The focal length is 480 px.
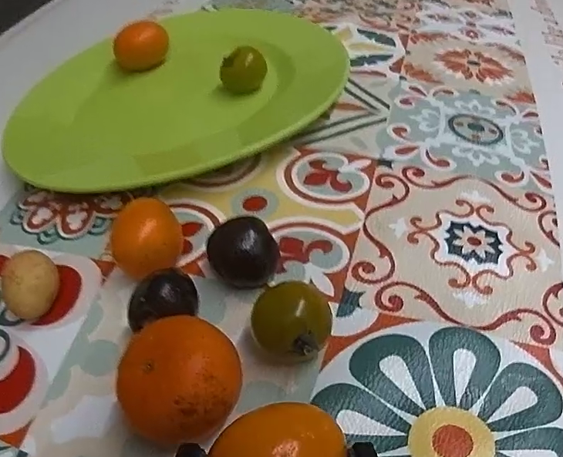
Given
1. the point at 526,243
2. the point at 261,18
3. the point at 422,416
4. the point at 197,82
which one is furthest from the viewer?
the point at 261,18

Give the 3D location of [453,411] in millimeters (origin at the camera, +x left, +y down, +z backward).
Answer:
(-59, 60, -146)

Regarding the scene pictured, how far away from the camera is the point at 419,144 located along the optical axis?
248mm

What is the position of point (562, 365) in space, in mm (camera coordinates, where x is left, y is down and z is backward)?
(-108, 47, -153)

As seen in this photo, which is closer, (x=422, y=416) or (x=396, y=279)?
(x=422, y=416)

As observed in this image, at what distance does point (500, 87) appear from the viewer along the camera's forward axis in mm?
293

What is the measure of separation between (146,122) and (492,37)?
286 mm

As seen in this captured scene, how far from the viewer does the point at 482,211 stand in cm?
21.0

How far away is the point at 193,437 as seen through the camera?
13.0cm

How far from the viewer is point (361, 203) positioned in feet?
0.716

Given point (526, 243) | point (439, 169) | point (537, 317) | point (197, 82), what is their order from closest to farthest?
1. point (537, 317)
2. point (526, 243)
3. point (439, 169)
4. point (197, 82)

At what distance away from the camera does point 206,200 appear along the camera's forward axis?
0.746 feet

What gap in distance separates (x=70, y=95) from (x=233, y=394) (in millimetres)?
265

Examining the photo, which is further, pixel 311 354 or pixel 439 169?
pixel 439 169

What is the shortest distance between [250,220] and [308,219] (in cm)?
3.6

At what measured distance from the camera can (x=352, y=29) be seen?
14.33 inches

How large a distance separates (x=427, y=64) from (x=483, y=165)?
117 mm

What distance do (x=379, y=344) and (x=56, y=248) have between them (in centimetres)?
15.9

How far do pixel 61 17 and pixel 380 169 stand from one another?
49.1 cm

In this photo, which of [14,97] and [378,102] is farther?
[14,97]

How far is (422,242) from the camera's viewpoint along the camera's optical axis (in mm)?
198

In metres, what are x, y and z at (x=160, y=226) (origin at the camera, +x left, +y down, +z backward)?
(0.047, -0.002, -0.184)

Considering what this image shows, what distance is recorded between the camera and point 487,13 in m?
0.399
